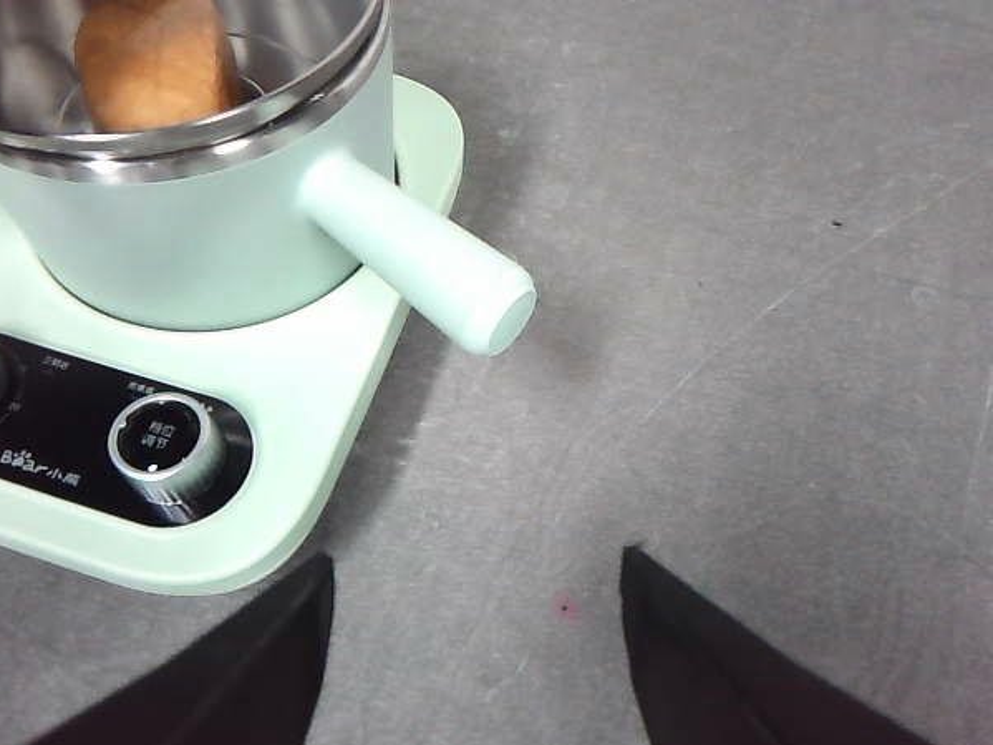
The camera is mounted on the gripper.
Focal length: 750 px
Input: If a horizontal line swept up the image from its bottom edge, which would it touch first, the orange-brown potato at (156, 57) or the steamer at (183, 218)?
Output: the steamer
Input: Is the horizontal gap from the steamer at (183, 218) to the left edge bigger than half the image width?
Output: no
